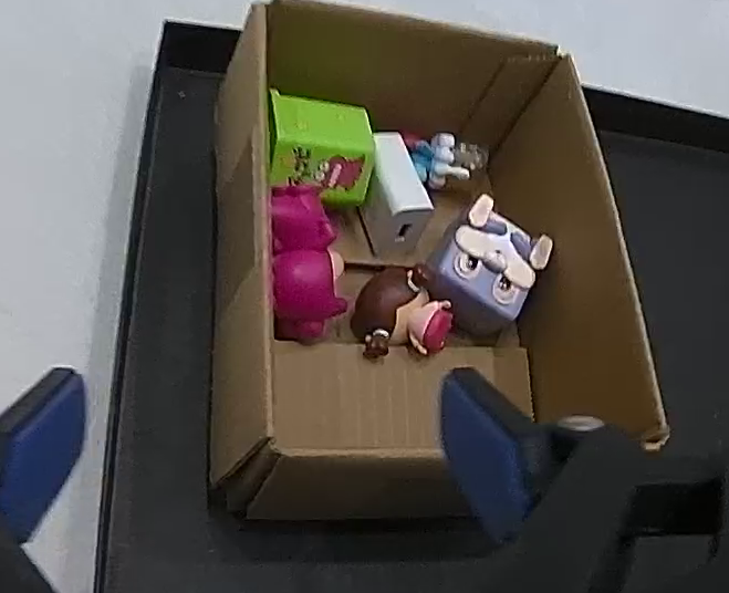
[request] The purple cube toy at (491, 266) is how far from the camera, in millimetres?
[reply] 366 millimetres
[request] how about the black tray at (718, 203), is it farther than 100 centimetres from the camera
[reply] no
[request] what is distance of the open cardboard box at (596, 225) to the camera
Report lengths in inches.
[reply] 13.6 inches
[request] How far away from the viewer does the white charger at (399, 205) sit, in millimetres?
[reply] 369 millimetres
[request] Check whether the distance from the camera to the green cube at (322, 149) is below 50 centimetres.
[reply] yes
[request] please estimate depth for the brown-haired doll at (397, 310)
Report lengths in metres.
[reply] 0.363 metres
